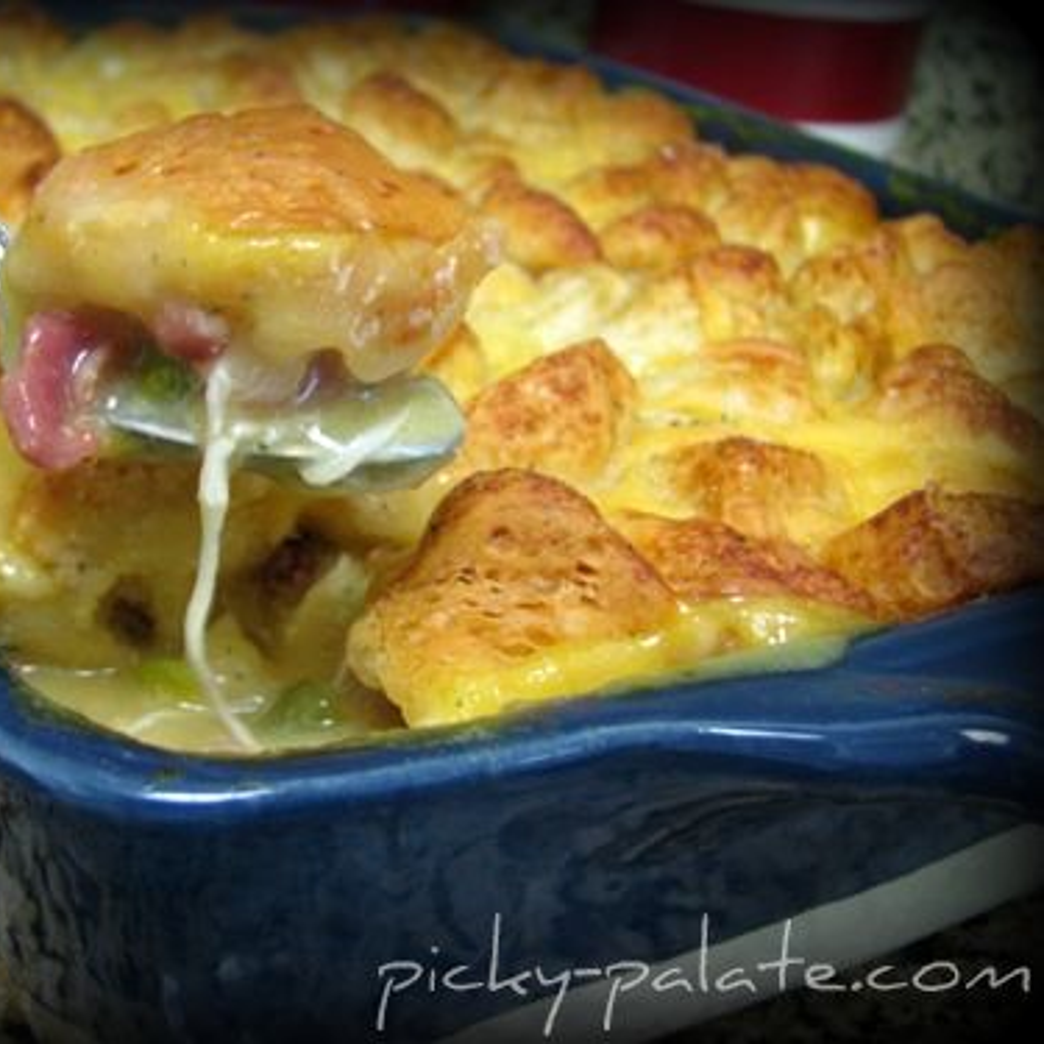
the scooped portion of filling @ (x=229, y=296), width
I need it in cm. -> approx. 7.7 cm
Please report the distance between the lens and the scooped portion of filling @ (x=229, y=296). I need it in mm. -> approx. 444 mm
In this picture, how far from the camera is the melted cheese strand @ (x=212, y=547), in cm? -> approx. 44.3 cm
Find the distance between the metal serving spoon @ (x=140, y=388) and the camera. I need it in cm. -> approx. 46.2 cm
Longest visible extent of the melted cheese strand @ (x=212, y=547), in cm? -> approx. 5.9 cm
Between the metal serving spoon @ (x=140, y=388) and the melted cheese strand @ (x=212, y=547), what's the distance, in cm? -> approx. 3.4 cm
